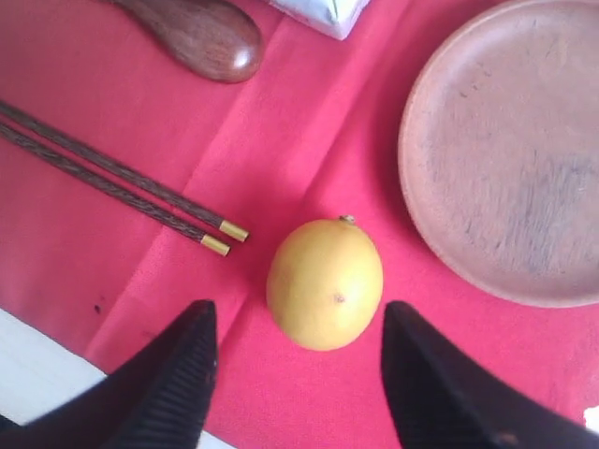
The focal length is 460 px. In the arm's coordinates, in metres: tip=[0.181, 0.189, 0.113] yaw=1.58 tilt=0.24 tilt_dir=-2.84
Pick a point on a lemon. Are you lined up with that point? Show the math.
Lemon: at (325, 283)
Going straight down, the gripper lands at: (310, 263)
Gap right in the picture: about 0.006 m
Gap up in the picture: about -0.008 m
Picture right, in the arm's axes = (cos(yaw), sin(yaw)) = (cos(1.58), sin(1.58)) = (-0.009, 1.000)
Picture up, in the arm's axes = (-sin(yaw), cos(yaw)) = (-1.000, -0.009)
Move = gap right * picture right + gap up * picture up = 0.006 * (-0.009, 1.000) + (-0.008) * (-1.000, -0.009) = (0.008, 0.006) m
Target = tip + move = (0.181, 0.189) + (0.008, 0.006) = (0.189, 0.195) m
Length of the move = sqrt(0.008^2 + 0.006^2) = 0.010 m
Lined up (within 0.02 m)? 0.010 < 0.02, so yes
